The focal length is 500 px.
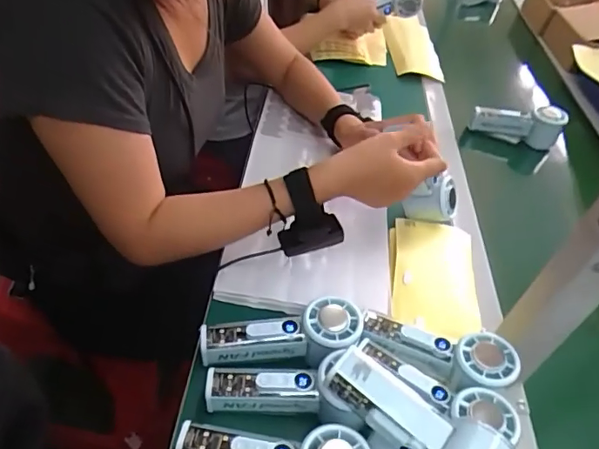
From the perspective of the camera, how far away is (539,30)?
4.554 feet

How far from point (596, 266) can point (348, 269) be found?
27.6 cm

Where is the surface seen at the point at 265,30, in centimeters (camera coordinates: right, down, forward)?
(-5.2, -28.9, 74.5)

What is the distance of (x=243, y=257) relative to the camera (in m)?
0.560

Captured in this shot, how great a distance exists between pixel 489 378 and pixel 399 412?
114mm

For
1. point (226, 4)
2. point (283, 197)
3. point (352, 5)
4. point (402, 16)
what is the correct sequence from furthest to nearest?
1. point (402, 16)
2. point (352, 5)
3. point (226, 4)
4. point (283, 197)

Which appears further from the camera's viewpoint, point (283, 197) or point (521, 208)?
point (521, 208)

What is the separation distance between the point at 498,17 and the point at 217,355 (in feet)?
4.942

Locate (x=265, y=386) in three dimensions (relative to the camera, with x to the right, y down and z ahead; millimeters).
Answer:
(-29, 142, 435)

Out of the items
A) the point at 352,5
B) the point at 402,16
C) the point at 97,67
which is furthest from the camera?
the point at 402,16

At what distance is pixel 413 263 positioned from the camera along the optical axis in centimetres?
64.5

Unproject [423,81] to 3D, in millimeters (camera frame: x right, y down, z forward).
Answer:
(246, -284, 995)

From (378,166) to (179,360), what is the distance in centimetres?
46.3

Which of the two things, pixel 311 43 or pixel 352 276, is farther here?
pixel 311 43

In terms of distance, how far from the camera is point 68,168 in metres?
0.476

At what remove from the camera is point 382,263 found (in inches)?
23.85

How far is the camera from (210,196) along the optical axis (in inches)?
20.53

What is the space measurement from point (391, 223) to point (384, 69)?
1.524 ft

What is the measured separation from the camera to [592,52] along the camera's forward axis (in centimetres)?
115.4

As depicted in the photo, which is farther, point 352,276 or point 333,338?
point 352,276

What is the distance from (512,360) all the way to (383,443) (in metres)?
0.154

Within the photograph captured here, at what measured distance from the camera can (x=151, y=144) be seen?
1.627 feet

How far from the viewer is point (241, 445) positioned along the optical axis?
39.5 centimetres
